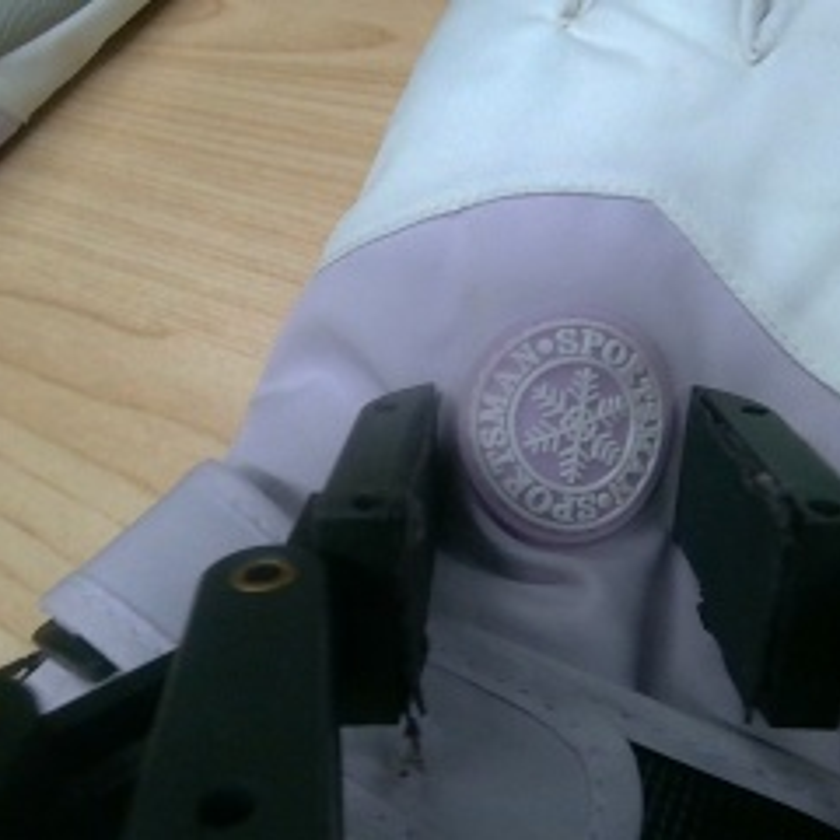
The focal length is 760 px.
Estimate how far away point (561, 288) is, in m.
0.096
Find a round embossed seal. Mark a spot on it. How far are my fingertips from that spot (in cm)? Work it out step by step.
Where the fingertips would meet: pixel (545, 463), depth ≈ 11.2 cm
Round embossed seal: pixel (565, 411), depth ≈ 9.4 cm
Forward = object depth - fingertip depth = 9.4 - 11.2 = -1.8 cm
Right of the fingertips ≈ 0.1 cm
Down from the fingertips ≈ -0.8 cm
Total distance = √(forward² + right² + down²) = √((-1.8)² + 0.1² + (-0.8)²) = 2.0 cm
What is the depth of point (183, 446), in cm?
13.7
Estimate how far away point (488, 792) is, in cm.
8.7
